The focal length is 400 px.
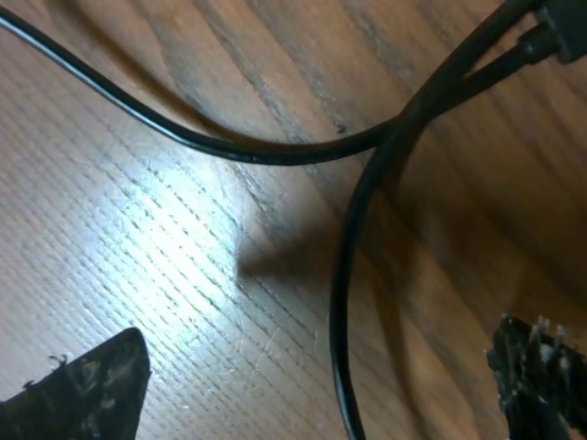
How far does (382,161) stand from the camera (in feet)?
0.32

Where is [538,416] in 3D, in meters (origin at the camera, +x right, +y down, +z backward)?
(0.051, 0.041, -0.080)

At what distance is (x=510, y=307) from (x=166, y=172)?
10.3cm

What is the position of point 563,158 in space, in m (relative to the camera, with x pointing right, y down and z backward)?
(0.065, -0.015, -0.093)

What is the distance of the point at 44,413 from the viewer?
6.3 centimetres

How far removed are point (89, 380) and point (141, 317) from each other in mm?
59

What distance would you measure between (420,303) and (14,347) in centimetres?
14.6

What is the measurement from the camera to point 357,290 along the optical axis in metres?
0.11

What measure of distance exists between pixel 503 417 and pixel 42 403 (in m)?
0.12

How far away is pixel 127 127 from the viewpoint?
0.12 meters

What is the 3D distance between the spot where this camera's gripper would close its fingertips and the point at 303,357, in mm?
29

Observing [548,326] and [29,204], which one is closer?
[548,326]

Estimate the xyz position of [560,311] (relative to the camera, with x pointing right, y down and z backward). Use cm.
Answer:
(7.1, 2.4, -10.1)

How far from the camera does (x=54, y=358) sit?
14.6 centimetres

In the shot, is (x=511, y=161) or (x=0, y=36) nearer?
(x=511, y=161)

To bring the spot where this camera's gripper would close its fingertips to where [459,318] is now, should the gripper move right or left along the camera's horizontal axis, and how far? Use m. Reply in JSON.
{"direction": "right", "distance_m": 0.042}

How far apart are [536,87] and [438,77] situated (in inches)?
0.91

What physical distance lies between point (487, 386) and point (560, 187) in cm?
5.9

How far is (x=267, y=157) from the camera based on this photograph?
0.11 meters

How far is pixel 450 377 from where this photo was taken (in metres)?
0.11

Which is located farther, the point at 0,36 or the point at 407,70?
the point at 0,36

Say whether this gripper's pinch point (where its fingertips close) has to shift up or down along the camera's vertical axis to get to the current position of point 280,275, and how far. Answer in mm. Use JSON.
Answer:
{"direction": "up", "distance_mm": 18}

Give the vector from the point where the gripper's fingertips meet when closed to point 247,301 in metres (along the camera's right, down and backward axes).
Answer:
(-0.018, -0.010, -0.027)

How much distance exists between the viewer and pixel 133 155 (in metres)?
0.12

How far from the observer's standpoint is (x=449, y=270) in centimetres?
10.5
